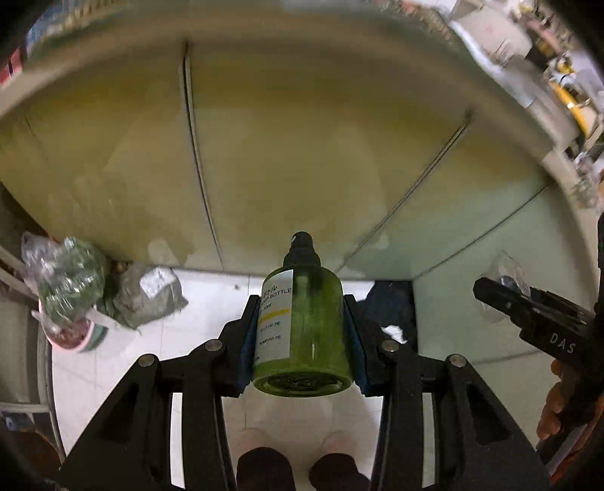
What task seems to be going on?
A bottle seems to be being picked up or moved with a gripper.
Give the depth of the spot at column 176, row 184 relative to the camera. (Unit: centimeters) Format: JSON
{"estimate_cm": 31.9}
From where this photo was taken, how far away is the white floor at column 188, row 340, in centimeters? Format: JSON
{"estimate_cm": 60.2}
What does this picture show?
A black gripper holds a green bottle above a light tiled floor, in front of a row of yellowish-green panels with a cluttered surface above and plastic bags to the left.
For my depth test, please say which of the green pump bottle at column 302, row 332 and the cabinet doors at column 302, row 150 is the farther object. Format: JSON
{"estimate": "cabinet doors"}
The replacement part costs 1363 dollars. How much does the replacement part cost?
1363 dollars
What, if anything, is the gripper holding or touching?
It is holding a green bottle with a black top.
